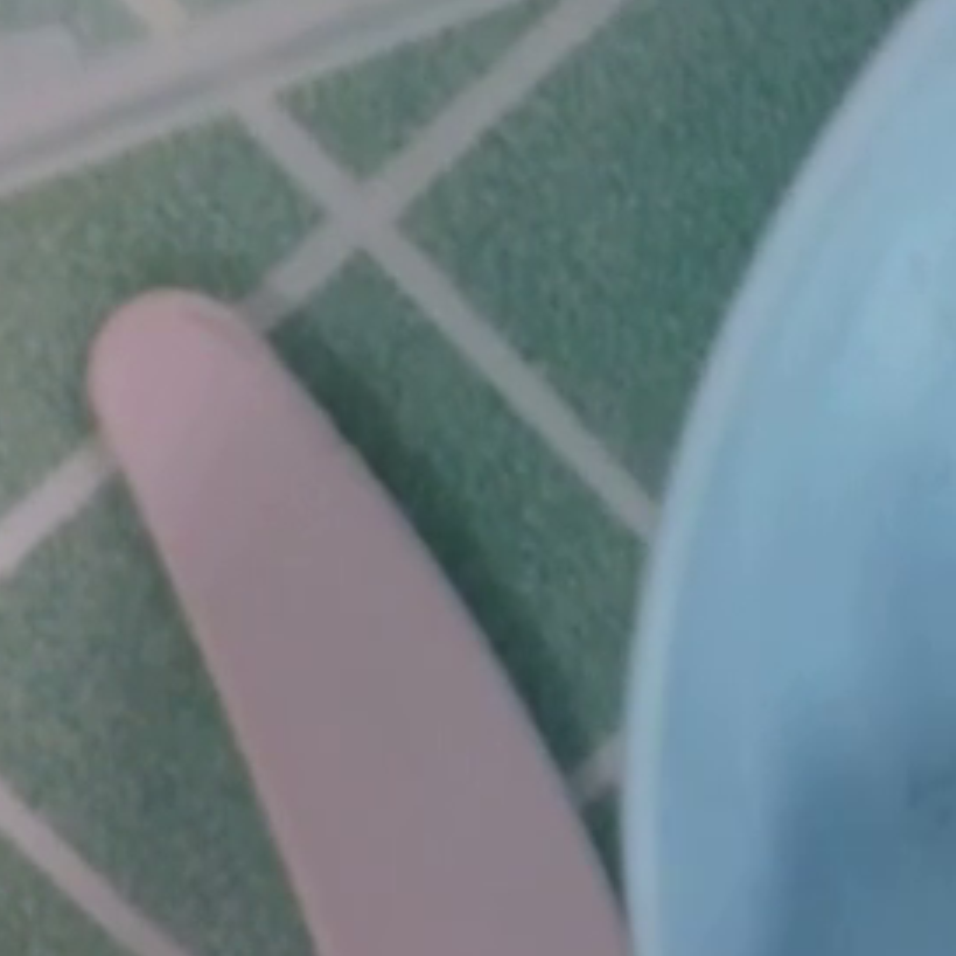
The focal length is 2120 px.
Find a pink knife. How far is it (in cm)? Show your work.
Pixel: (428, 831)
Opposite edges: (300, 890), (566, 793)
Size in pixels = sqrt((566 - 300)^2 + (890 - 793)^2) = 283 px
Real size: about 2.1 cm
Depth = focal length * real size / size in pixels = 2120 * 2.1 / 283 = 15.7 cm
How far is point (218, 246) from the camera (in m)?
0.147
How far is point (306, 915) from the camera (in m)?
0.159
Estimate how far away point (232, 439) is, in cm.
14.8
